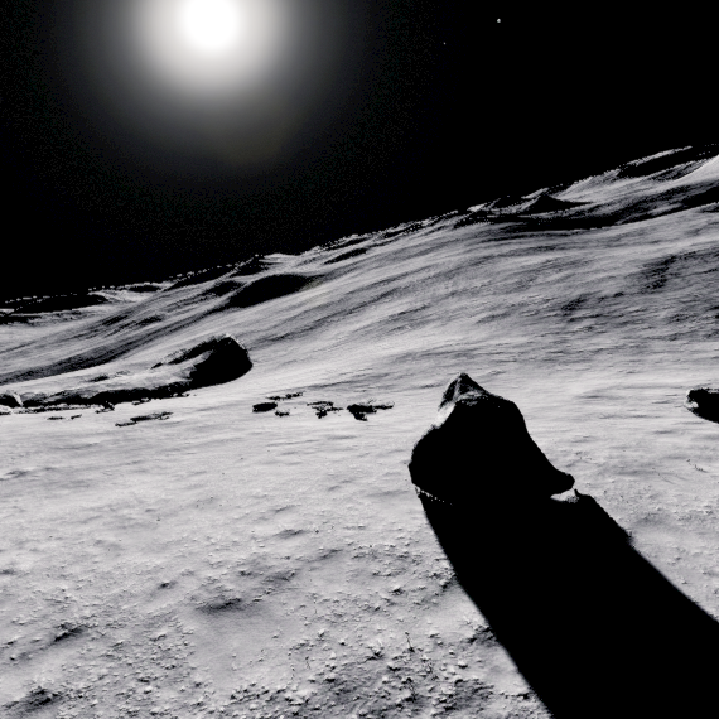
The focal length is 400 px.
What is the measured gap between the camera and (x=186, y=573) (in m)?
6.98

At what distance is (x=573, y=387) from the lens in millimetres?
19780

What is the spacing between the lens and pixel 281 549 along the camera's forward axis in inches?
292

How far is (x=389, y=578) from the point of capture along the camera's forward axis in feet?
21.2

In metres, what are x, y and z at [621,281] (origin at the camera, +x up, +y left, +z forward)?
(8.33, -28.25, 45.19)

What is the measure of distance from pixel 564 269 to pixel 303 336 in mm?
39852

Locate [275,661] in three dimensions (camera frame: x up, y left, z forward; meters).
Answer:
(-3.95, 1.10, 5.15)

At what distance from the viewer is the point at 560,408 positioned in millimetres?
16516

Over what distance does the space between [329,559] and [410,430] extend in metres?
7.72

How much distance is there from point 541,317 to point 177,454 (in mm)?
35557

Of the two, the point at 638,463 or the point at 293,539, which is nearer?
the point at 293,539

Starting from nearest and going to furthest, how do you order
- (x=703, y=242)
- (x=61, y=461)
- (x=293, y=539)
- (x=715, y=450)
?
(x=293, y=539)
(x=715, y=450)
(x=61, y=461)
(x=703, y=242)

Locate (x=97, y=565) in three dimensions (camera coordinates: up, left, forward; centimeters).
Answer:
(-397, 504, 747)

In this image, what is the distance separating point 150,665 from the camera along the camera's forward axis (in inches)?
206

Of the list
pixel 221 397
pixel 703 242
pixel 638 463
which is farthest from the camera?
pixel 703 242

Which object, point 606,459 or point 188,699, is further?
point 606,459

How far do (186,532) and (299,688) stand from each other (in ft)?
15.2

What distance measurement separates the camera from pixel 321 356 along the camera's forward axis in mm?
47325

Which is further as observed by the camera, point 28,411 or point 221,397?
point 28,411

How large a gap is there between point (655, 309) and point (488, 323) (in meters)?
13.4

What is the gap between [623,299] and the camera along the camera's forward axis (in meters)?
39.4

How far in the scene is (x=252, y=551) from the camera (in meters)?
7.43

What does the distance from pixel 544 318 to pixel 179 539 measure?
37.9 meters
